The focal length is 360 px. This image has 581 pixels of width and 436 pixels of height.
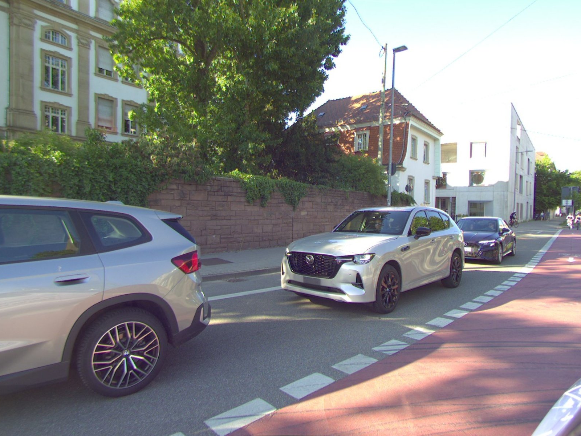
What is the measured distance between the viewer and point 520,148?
47.2 meters

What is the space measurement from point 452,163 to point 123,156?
4338 cm

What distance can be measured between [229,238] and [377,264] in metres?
7.54

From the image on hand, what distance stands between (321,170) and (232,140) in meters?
5.63

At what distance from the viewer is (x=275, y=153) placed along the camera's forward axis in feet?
59.1

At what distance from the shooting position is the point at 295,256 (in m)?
5.96

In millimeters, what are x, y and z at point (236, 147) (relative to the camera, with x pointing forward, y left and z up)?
(15478, 2348, 2921)

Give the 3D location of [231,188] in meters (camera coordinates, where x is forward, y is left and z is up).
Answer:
(12.09, 1.97, 0.95)

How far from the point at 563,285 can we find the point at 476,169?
40296mm

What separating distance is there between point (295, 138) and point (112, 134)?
67.4ft

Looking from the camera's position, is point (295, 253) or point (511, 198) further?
point (511, 198)

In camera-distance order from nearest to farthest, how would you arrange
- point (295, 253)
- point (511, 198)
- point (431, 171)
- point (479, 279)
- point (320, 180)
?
1. point (295, 253)
2. point (479, 279)
3. point (320, 180)
4. point (431, 171)
5. point (511, 198)

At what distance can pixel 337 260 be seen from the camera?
5.38 metres

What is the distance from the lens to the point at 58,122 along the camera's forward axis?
88.9 feet

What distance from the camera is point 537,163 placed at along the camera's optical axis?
7043 centimetres

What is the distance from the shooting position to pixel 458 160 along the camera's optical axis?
44606 millimetres

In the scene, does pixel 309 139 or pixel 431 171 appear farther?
pixel 431 171

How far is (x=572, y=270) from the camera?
9.58 m

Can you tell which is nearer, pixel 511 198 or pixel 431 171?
pixel 431 171

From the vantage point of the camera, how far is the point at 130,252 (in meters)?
3.09

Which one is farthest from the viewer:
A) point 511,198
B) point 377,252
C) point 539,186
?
point 539,186

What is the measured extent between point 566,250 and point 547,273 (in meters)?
6.70

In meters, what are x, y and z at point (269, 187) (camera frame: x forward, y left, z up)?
(13.12, 0.76, 1.06)
